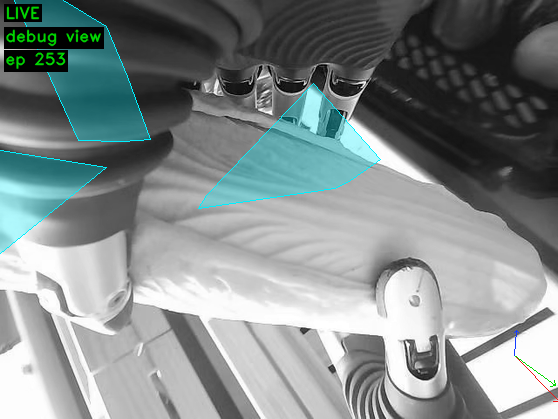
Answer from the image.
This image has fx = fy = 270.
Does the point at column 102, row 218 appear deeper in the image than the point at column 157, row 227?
no
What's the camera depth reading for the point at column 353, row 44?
8.3 centimetres
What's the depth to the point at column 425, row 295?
10.8 centimetres
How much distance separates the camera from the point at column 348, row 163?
12.1 centimetres
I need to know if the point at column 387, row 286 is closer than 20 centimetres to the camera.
yes
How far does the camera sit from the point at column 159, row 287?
9.4 centimetres
